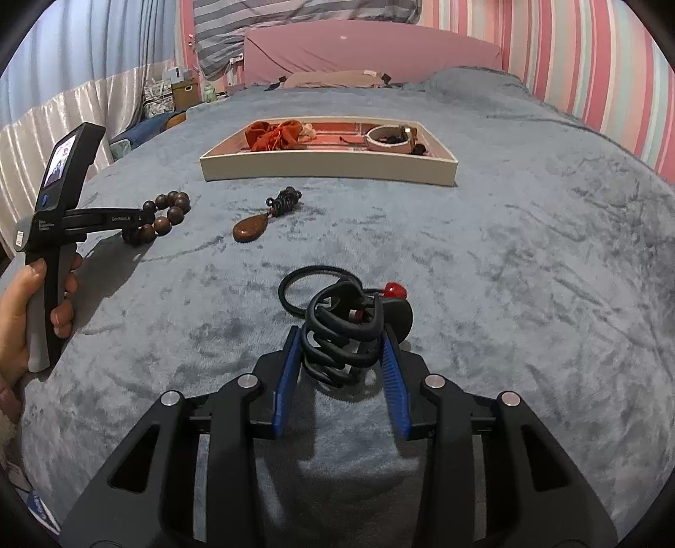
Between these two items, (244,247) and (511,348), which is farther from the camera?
(244,247)

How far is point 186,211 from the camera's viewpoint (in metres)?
0.253

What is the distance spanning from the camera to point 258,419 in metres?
0.062

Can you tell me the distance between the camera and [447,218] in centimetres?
24.0

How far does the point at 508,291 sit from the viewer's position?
175mm

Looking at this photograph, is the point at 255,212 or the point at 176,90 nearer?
the point at 255,212

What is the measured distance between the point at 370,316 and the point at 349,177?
227 millimetres

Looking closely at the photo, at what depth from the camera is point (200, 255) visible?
0.198 meters

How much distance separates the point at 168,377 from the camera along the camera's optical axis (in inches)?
4.65

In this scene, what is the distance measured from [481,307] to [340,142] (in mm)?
360

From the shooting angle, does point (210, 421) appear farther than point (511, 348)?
No

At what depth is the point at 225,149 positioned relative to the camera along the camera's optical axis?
1.157 feet

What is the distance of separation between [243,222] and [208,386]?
0.143 m

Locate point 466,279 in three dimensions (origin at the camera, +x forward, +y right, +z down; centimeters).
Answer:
(18.5, 10.0, 0.8)

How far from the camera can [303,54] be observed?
1418 millimetres

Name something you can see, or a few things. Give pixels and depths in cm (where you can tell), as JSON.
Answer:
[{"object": "bracelet", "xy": [172, 205]}, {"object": "bed", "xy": [329, 169], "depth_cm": 29.3}, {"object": "black knot", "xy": [284, 202], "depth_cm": 23.2}]

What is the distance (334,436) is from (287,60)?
2140 millimetres

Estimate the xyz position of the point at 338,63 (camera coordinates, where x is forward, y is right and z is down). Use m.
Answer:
(1.446, 0.007, -1.473)
